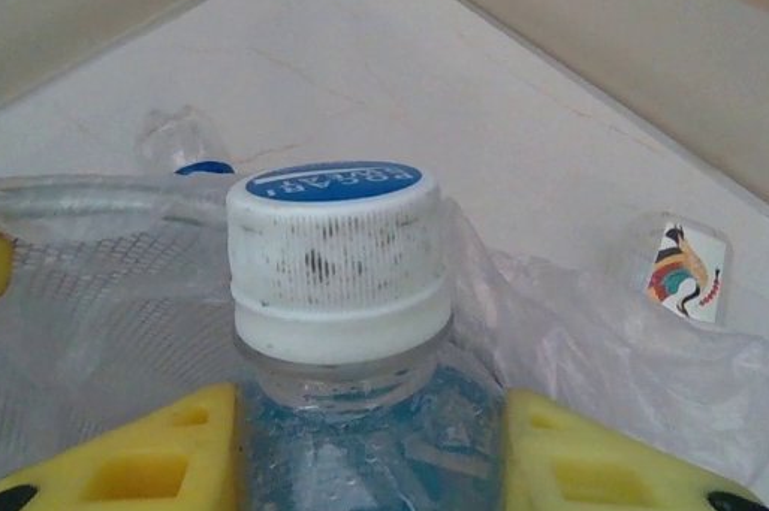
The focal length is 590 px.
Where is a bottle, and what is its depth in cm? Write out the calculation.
Pixel: (177, 141)
Edge pixels: (136, 141), (218, 138)
Size in the image = sqrt((218 - 136)^2 + (141 - 138)^2) = 82 px
Physical size: about 7.0 cm
Distance from the camera = focal length * physical size / size in the image = 590 * 7.0 / 82 = 50.4 cm
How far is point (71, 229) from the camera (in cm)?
13.1
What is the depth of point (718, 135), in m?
0.459
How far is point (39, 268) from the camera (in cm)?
14.2
